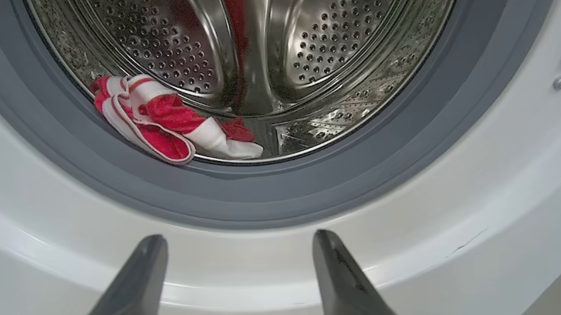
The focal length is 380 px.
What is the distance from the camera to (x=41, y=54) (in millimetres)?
228

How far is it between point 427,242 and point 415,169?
0.225ft

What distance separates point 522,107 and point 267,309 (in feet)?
0.778

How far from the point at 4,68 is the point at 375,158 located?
23.4cm

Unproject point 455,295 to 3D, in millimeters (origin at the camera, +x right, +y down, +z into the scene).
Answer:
(149, 119, 326)

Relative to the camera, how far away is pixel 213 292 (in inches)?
12.09

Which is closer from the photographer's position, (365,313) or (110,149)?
(365,313)

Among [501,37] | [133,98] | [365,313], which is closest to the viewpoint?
[365,313]

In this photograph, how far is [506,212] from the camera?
0.276 meters

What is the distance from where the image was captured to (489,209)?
279mm

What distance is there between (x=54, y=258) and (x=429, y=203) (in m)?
0.281

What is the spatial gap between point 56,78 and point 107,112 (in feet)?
0.141

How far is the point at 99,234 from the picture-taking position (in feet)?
0.879

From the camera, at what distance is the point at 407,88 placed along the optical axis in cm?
27.9

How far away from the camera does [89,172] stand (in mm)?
238

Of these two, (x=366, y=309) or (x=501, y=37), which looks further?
(x=501, y=37)

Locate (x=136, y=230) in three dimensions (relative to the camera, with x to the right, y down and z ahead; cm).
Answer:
(-10.8, 5.6, 27.2)

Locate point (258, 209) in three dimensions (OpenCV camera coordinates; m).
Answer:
(-0.016, 0.038, 0.270)

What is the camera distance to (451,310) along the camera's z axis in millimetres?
339

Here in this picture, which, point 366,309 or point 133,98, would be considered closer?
point 366,309

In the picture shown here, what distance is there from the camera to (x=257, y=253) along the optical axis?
298mm

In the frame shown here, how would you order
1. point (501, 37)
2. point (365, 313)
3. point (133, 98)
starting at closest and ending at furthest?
point (365, 313), point (501, 37), point (133, 98)

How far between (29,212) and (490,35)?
31.1 centimetres
